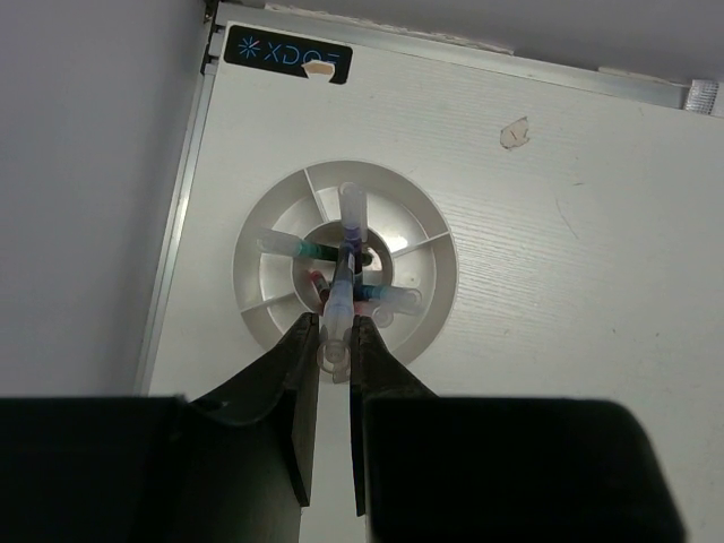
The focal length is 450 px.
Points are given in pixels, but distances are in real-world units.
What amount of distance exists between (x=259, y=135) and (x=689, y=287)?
39.6cm

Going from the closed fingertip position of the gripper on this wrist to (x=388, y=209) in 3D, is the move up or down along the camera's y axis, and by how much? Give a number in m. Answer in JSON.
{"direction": "up", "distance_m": 0.063}

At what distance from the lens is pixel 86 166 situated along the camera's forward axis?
31.0 cm

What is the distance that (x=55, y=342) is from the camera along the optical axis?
0.312 metres

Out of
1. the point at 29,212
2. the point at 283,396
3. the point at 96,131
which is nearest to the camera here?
the point at 283,396

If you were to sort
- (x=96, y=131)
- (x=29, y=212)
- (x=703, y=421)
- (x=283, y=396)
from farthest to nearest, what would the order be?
(x=703, y=421) > (x=96, y=131) > (x=29, y=212) > (x=283, y=396)

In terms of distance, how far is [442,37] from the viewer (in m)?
0.402

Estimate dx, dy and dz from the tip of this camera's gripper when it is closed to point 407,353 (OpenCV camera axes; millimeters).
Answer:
(43, 37, 159)

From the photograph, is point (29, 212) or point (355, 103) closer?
point (29, 212)

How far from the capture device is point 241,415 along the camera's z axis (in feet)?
0.220

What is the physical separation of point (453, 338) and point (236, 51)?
0.315 meters

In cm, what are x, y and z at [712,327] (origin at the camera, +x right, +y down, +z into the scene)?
(30.9, 4.5, 37.8)

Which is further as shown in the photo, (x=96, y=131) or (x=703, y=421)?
(x=703, y=421)

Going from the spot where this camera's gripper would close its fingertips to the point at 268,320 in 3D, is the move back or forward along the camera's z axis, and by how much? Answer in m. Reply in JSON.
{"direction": "forward", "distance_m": 0.152}

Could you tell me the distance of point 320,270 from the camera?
27.8 centimetres

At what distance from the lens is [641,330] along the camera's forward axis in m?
0.379

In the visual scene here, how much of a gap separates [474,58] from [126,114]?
0.982ft

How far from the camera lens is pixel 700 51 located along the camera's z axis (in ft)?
1.175

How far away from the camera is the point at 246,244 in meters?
0.299

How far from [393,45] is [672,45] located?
22.9cm

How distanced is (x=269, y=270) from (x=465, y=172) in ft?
0.634

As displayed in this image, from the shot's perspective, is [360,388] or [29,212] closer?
[360,388]

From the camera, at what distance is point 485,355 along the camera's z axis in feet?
1.250

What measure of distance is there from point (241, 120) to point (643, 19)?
12.98 inches

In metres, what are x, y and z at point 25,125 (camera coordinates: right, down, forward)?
(-0.188, -0.086, 0.252)

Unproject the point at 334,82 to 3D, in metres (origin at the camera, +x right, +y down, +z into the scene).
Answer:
(-0.017, -0.170, 0.388)

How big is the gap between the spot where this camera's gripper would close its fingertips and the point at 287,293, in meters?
0.157
